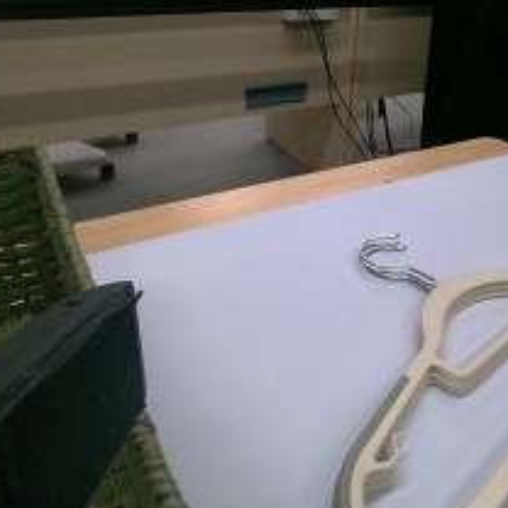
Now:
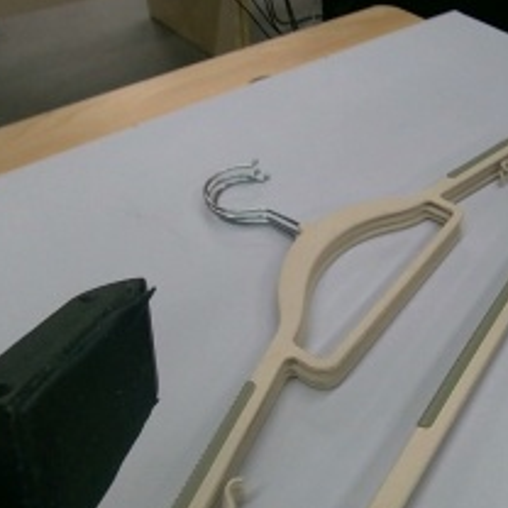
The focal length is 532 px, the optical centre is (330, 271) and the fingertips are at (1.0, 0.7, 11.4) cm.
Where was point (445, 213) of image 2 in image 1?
out of view
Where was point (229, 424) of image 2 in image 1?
[391, 400]
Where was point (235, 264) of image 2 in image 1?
[383, 305]
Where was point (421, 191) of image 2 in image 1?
out of view
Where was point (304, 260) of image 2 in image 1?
[441, 303]
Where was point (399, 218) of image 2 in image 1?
out of view
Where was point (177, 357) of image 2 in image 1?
[344, 358]
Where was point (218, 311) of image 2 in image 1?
[373, 332]
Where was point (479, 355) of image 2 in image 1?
out of view
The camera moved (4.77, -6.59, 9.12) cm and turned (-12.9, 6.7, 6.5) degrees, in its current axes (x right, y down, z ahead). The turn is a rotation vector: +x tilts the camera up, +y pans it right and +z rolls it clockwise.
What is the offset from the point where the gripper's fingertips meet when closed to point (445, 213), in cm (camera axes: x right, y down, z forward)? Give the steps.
In image 1: out of view, so can't triangulate
Depth by eye ≈ 35.0 cm
Right of the camera = (x − centre x) × depth / focal length = (445 − 330) × 35.0 / 532 = 7.6 cm
Down from the camera = (y − centre y) × depth / focal length = (213 − 271) × 35.0 / 532 = -3.8 cm
From the fingertips = (right, down, depth) − fingertips = (7.6, -3.8, 35.0) − (1.0, 0.7, 11.4) = (6.6, -4.5, 23.6) cm
If I closed now, would that point be between the fingertips? no
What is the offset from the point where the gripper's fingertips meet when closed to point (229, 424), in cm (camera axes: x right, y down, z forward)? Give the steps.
In image 1: (391, 400)
Lens distortion: small
Corrected for the turn = (391, 400) rotated by (12.9, -6.7, -6.5) degrees = (335, 273)
Disparity in y = 273 − 424 = -151 px
Pixels from centre = 273 − 271 = 2 px
Depth = (focal length × move down − pixels from centre × move ahead) / disparity = (532 × (-6.59) − 2 × 9.12) / (-151) = (-3505.88 − 18.24) / (-151) = -3524.12 / (-151) = 23.3 cm
Right of the camera = (x − centre x) × depth / focal length = (229 − 330) × 23.3 / 532 = -4.4 cm
Down from the camera = (y − centre y) × depth / focal length = (424 − 271) × 23.3 / 532 = 6.7 cm
From the fingertips = (right, down, depth) − fingertips = (-4.4, 6.7, 23.3) − (1.0, 0.7, 11.4) = (-5.4, 6.0, 11.9) cm
If I closed now, would that point be between the fingertips? no
